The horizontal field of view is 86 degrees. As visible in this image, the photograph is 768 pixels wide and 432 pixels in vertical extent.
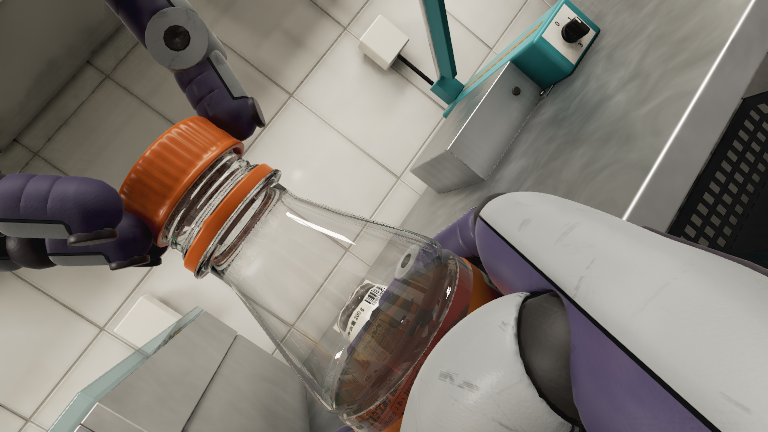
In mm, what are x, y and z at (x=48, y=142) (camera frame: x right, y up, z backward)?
(-656, 144, -810)

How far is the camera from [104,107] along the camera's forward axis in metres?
0.835

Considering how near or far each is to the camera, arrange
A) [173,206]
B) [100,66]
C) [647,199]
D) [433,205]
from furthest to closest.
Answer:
[100,66] → [433,205] → [647,199] → [173,206]

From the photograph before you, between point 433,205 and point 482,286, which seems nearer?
point 482,286

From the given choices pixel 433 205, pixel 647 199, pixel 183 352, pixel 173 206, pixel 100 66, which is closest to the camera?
pixel 173 206

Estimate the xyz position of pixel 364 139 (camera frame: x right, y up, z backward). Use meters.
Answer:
(-0.045, 0.175, -0.947)

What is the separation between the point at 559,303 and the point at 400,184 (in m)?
0.887

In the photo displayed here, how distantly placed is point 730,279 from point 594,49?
610mm

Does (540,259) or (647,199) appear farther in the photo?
(647,199)

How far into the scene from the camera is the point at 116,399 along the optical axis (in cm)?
34.6

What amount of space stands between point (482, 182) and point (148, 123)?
2.253ft

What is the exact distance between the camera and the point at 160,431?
0.345m

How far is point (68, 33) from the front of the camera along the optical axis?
744mm

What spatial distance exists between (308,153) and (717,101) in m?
0.739

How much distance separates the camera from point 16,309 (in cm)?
78.5

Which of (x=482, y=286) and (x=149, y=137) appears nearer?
(x=482, y=286)

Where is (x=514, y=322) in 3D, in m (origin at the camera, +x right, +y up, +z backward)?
(0.025, -0.020, -0.080)

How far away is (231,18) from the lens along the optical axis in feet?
2.943

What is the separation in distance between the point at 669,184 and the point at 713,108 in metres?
0.072

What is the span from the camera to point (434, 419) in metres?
0.085

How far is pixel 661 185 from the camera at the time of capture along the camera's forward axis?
29.6cm

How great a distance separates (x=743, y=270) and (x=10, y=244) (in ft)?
0.503

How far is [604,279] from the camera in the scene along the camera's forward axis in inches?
2.78
